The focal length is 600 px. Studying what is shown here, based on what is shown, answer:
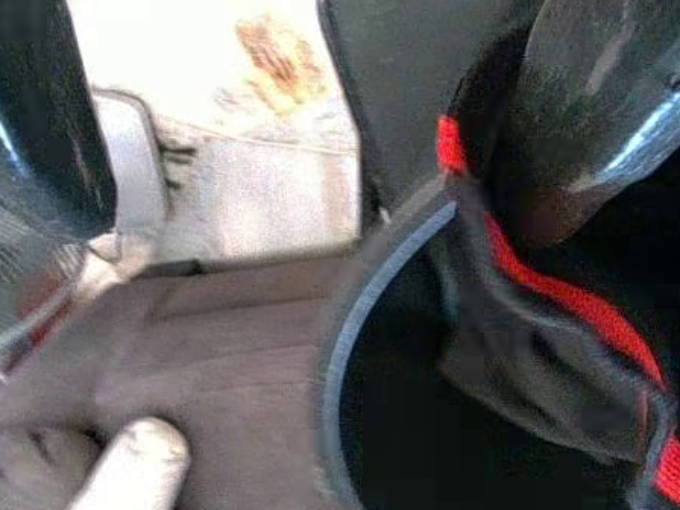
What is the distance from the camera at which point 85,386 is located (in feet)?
2.450

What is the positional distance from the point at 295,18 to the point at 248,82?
0.113 m

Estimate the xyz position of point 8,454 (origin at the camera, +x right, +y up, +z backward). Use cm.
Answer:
(-38.5, -23.2, -66.4)

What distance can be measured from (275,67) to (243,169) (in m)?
0.164

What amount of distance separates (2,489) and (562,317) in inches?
29.34

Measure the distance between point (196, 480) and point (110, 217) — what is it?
659 millimetres

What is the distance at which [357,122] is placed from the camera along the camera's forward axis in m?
0.450

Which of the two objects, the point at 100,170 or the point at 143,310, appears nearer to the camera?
the point at 100,170

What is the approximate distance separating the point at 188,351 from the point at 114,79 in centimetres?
43.5

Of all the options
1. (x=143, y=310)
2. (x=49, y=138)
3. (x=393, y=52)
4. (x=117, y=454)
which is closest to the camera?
(x=49, y=138)

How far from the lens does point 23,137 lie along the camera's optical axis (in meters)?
0.064

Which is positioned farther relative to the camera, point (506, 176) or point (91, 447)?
point (91, 447)

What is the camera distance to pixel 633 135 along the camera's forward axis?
0.069m

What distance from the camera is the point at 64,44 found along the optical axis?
0.238ft

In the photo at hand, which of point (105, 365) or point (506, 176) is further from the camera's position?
point (105, 365)

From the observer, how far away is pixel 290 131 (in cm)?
87.0

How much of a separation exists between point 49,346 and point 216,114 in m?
0.413

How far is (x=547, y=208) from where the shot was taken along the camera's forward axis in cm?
8.5

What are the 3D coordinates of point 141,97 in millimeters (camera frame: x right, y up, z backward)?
(-296, 233, -882)

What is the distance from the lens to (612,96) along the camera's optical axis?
6.8cm

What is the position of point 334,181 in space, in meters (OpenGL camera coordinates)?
(-0.011, 0.107, -0.895)

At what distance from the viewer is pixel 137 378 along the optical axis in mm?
716

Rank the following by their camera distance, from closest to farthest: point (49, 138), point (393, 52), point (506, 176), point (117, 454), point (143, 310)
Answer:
point (49, 138) → point (506, 176) → point (393, 52) → point (117, 454) → point (143, 310)
